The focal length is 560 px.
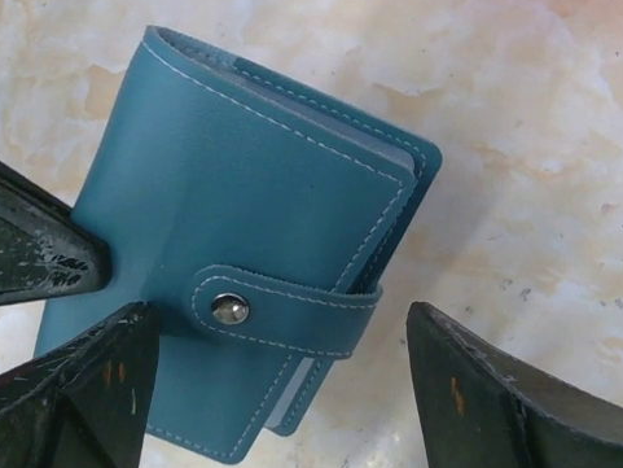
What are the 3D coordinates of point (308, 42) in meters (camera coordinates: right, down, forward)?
(-0.001, -0.082, 0.241)

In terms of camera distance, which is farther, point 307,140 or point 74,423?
point 307,140

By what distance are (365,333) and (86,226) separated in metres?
0.109

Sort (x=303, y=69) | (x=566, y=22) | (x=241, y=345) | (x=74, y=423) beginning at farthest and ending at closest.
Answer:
(x=303, y=69), (x=566, y=22), (x=241, y=345), (x=74, y=423)

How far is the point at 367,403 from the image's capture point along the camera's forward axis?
7.96 inches

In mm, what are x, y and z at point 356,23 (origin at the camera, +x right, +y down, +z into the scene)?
(19, -88, 235)

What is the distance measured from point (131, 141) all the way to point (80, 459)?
0.237 ft

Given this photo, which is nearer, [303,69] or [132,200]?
[132,200]

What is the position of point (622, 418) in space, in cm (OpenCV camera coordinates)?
(4.3, 2.5, 7.8)

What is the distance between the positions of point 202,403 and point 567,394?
0.331ft

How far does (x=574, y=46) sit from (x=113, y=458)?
0.198 metres

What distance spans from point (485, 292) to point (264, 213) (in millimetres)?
98

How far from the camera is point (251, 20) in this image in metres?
0.253

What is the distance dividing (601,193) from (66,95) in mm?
248

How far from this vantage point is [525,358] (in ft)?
0.618

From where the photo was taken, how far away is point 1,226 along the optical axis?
0.128 meters

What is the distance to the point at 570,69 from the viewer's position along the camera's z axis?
0.664ft

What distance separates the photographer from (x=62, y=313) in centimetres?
15.0

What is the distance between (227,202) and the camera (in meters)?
0.134

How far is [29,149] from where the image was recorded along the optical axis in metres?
0.284

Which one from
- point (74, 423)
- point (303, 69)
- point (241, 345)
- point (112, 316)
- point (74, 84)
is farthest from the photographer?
point (74, 84)

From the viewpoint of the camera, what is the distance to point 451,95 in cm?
21.5

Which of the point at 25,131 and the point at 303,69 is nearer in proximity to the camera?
the point at 303,69
